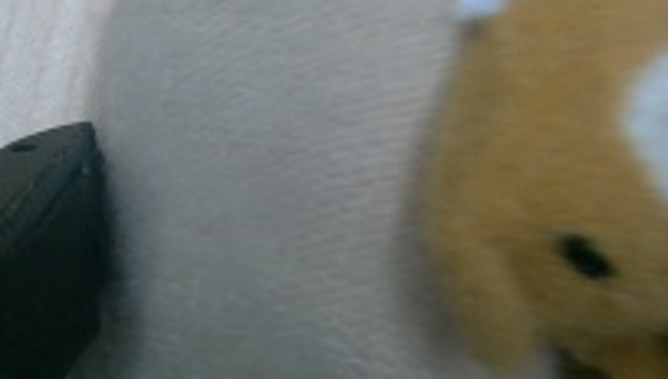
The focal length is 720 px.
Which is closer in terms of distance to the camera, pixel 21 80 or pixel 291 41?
pixel 291 41

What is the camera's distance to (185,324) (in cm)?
8.5

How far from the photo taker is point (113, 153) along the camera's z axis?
9.5 cm

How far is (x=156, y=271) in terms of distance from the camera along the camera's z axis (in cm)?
8.8

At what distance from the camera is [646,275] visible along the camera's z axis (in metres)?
0.06

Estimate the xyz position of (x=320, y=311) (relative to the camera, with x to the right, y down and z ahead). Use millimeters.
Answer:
(-2, 14, 81)

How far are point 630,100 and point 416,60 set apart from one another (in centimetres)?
2.2

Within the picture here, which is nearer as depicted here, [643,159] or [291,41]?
[643,159]

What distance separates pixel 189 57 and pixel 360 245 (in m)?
0.03

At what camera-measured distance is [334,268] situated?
82 millimetres

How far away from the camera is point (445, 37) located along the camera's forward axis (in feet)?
0.24

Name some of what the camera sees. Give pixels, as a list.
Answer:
- toy (557, 143)

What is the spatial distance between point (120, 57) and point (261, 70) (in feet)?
0.12

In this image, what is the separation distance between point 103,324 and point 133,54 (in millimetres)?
36

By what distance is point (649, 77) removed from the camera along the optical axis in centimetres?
6.1

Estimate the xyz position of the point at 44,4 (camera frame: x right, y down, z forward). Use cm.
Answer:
(-4.6, -3.0, 11.4)

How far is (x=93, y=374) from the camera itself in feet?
0.30

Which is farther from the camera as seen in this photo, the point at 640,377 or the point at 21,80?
the point at 21,80
